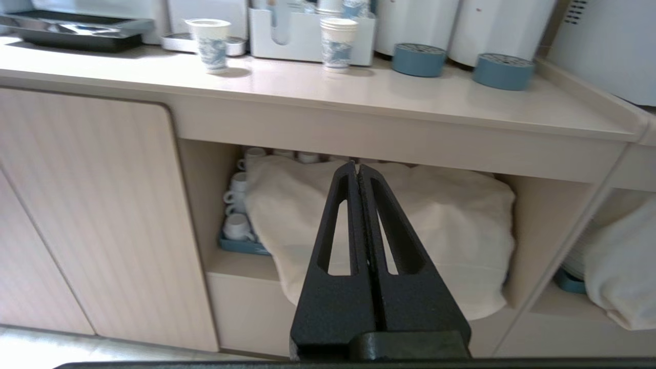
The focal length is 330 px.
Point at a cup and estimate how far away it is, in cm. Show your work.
Pixel: (338, 28)
Endpoints: (321, 43), (352, 46)
Span in pixels = √((352 - 321)² + (46 - 43)²) = 31 px
Physical span ≈ 6.5 cm
Distance = focal length · physical span / span in pixels = 330 · 6.5 / 31 = 69.2 cm
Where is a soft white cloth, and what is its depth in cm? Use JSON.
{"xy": [456, 201], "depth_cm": 83.2}
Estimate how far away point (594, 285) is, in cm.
83.1
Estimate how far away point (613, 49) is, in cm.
69.7
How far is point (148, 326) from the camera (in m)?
1.019
